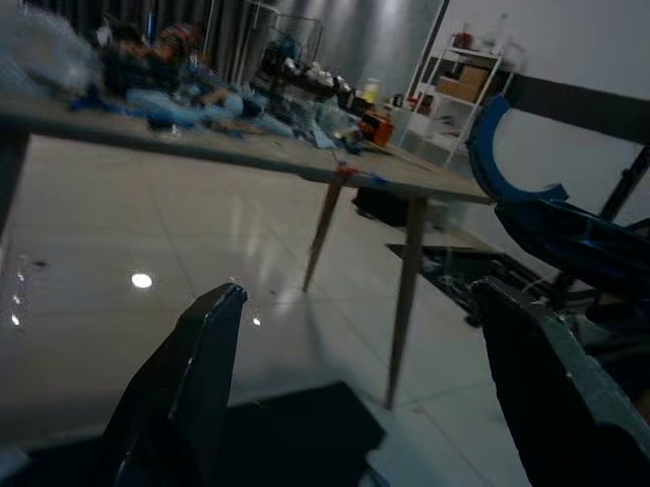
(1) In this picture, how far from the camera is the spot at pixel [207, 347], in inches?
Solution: Approximately 3.3 in.
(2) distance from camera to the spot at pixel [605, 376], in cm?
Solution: I'd say 7.1 cm.
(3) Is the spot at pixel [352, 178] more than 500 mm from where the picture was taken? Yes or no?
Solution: yes
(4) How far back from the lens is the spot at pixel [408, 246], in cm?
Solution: Estimated at 113.2 cm.
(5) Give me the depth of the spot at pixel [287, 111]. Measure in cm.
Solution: Close to 101.3 cm.
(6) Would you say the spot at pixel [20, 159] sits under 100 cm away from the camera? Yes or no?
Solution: yes
